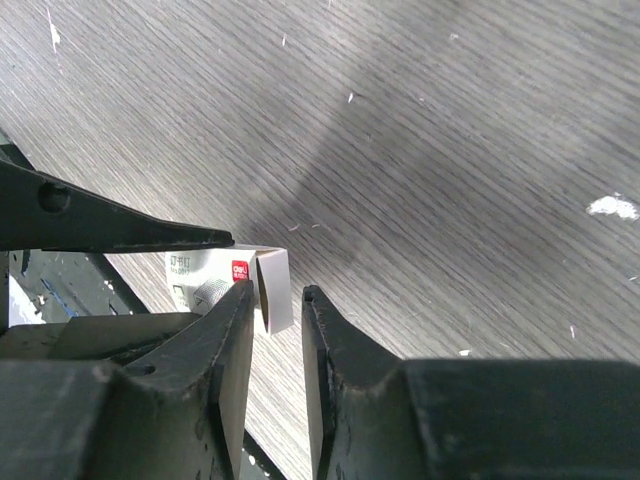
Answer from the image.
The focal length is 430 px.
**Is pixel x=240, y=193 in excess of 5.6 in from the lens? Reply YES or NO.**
YES

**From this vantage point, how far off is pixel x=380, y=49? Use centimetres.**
13.9 cm

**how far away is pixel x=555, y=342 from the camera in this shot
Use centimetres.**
13.3 cm

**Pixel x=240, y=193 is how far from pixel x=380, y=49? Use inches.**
3.3 in

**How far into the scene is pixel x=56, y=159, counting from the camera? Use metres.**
0.271 m

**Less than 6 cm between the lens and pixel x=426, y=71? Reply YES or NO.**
NO

